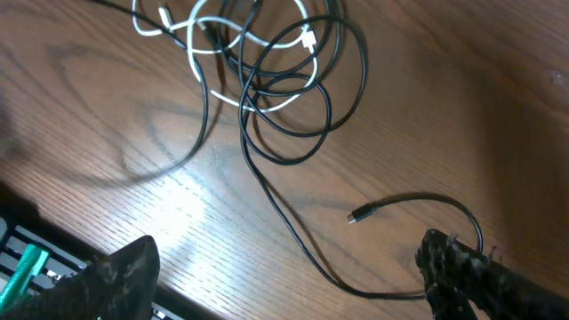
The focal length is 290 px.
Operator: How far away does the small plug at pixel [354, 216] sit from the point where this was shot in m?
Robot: 0.323
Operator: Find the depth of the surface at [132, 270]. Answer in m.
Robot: 0.086
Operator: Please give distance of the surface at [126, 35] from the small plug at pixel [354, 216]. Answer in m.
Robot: 0.318
